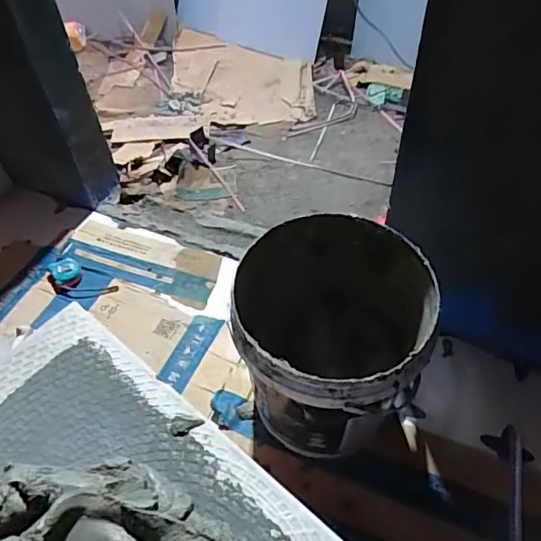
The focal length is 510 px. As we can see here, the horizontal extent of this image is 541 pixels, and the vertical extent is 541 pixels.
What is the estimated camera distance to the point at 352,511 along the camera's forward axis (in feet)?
2.885

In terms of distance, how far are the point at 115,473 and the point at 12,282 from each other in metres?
0.824

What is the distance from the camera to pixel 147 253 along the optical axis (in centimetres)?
128.8

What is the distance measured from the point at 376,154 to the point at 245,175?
39.1 centimetres

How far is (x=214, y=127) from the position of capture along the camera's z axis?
5.336ft

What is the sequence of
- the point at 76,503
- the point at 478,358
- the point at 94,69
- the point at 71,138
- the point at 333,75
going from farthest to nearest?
the point at 94,69
the point at 333,75
the point at 71,138
the point at 478,358
the point at 76,503

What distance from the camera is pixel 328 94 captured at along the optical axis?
1.734m

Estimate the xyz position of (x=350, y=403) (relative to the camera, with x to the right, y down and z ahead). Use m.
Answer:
(0.109, 0.179, 0.686)

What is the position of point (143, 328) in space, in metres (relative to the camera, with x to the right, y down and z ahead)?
(-0.285, 0.130, 1.133)

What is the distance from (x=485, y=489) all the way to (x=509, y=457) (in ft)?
0.267

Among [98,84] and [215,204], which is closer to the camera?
[215,204]

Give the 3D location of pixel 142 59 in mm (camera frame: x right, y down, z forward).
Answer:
(-488, -803, 1912)

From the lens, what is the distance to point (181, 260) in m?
1.253

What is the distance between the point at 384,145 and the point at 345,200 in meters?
0.258

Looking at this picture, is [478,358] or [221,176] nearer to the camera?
[478,358]

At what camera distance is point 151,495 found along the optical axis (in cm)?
56.0

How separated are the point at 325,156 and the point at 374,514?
0.977 meters

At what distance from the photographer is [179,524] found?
548mm

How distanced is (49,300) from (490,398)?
101.5 cm

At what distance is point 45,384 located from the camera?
679 mm

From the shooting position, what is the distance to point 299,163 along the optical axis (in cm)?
145.9

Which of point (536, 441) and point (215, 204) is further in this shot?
point (215, 204)

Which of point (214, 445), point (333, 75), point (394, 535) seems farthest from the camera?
point (333, 75)
